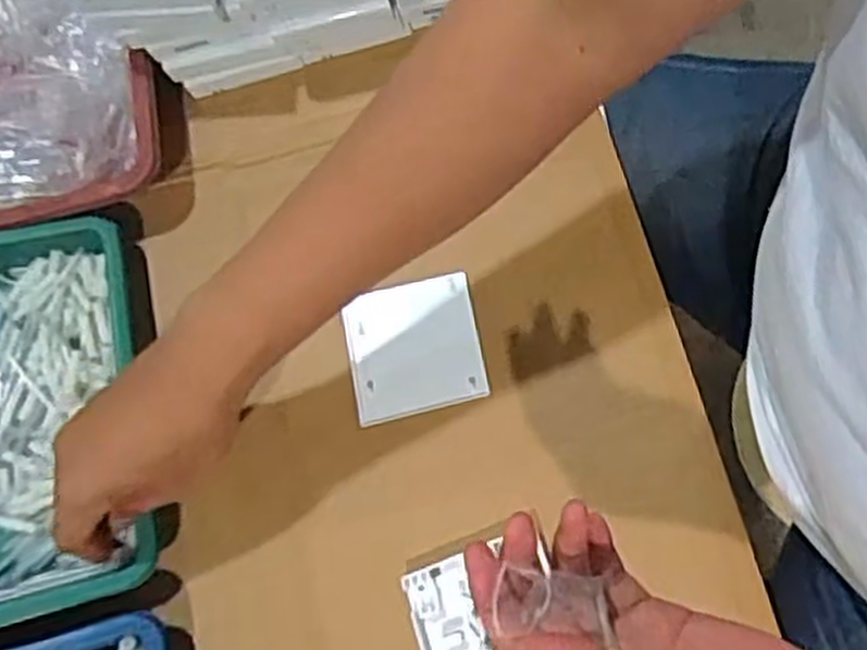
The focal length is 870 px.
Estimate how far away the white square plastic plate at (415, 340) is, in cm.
58.2
